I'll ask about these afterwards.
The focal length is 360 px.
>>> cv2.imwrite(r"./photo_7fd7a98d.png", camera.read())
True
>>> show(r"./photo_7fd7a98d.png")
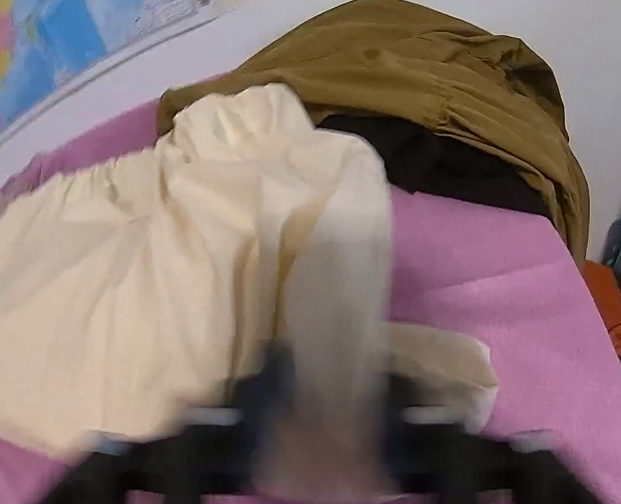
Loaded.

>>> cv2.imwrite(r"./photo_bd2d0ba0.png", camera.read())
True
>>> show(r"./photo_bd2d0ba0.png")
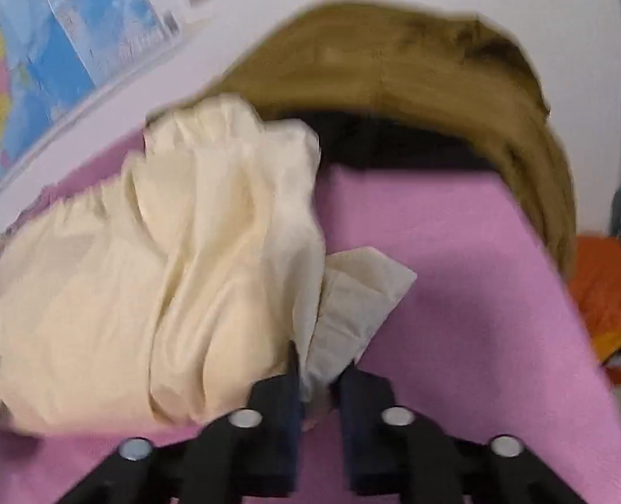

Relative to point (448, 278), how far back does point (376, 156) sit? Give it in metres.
0.065
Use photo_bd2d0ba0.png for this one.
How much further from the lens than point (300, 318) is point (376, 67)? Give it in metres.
0.105
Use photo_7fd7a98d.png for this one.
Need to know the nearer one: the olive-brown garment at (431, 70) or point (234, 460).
point (234, 460)
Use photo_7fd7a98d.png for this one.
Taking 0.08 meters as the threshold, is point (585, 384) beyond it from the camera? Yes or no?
yes
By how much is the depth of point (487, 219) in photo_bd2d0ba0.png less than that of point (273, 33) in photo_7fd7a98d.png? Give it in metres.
0.200
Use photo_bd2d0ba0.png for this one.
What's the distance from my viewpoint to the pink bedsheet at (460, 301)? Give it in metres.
0.141
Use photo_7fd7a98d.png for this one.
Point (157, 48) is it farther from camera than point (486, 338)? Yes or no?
yes
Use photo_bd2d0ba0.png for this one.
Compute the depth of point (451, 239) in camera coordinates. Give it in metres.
0.166
